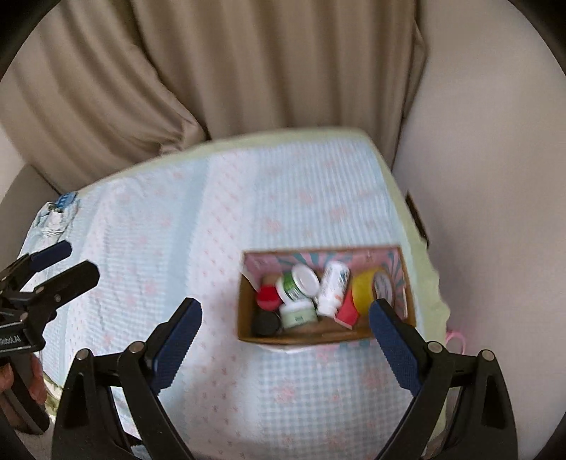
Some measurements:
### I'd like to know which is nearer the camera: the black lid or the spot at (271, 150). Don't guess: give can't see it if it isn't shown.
black lid

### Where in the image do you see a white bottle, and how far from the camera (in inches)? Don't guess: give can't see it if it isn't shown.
(332, 288), 15.7 in

